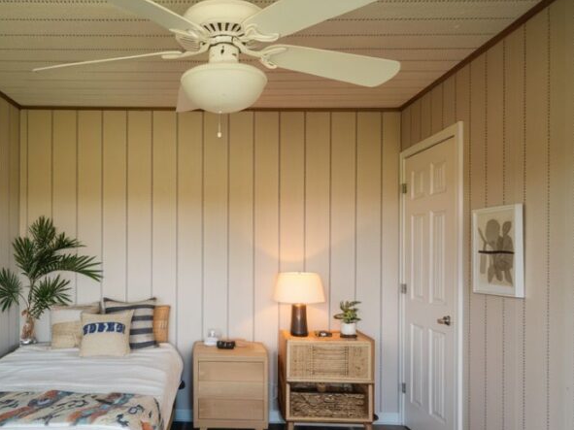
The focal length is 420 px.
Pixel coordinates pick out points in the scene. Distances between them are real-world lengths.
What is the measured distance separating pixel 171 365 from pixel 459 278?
1.92m

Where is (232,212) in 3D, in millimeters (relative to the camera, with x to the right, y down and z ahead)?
(-467, -22, 3482)

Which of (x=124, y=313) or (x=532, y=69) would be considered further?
(x=124, y=313)

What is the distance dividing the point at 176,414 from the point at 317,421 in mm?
1104

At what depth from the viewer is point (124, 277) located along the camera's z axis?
3.30 meters

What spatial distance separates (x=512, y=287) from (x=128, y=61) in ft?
8.00

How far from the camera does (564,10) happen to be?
6.96 feet

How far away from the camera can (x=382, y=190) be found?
3.69m

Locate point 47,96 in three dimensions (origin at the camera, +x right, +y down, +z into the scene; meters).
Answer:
(-1.85, -0.92, 3.04)

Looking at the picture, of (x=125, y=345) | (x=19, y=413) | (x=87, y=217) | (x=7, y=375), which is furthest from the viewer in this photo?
(x=87, y=217)

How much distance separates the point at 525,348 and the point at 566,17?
1527 mm

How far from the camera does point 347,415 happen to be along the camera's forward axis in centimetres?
311

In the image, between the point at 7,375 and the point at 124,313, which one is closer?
the point at 7,375

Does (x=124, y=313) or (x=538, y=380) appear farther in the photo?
(x=124, y=313)

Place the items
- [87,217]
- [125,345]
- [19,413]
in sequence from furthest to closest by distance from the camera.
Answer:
[87,217]
[125,345]
[19,413]

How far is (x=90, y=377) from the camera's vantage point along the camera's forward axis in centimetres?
222

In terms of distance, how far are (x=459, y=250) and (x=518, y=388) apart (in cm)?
83

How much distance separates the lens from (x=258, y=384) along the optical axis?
9.72 feet

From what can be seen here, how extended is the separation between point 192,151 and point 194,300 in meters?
1.23

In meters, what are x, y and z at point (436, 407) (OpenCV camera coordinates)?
(0.98, 1.31, 3.06)

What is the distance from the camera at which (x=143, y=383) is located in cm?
222

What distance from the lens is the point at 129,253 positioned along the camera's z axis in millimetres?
3321

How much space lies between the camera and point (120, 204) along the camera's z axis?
334 centimetres
